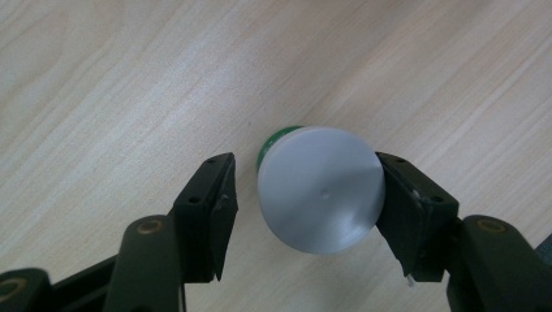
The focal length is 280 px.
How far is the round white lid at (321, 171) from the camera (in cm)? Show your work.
True size ≈ 4.0 cm
Edges: (321, 126), (321, 252)
Size in pixels = 252 - 126 = 126 px
Distance from the camera = focal length * true size / size in pixels = 280 * 4.0 / 126 = 8.9 cm
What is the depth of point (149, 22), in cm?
12.5
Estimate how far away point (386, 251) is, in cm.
15.2
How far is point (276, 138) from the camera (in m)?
0.134
